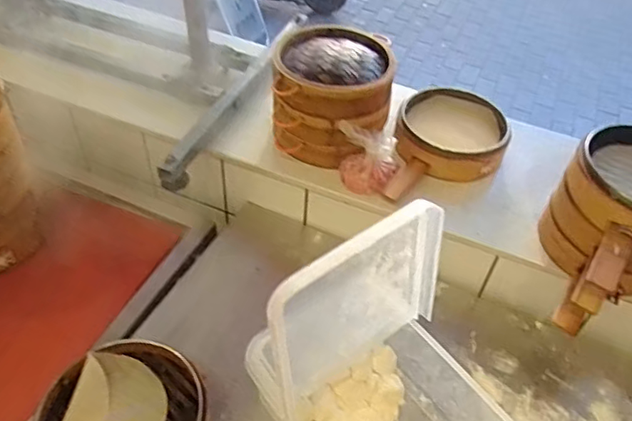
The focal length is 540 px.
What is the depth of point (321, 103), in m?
0.784
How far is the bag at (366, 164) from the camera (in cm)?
79.9
